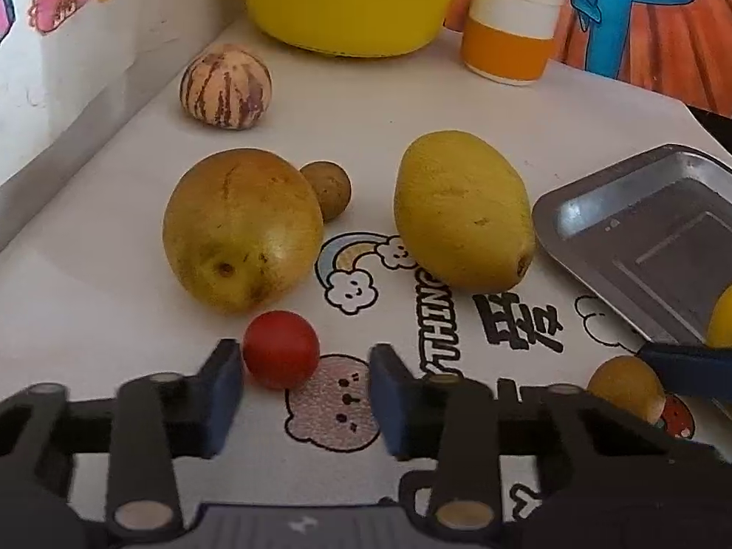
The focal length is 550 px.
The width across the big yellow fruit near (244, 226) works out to 0.053 m.
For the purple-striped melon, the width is 0.049 m.
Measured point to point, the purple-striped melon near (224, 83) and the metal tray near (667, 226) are 0.260 m apart.
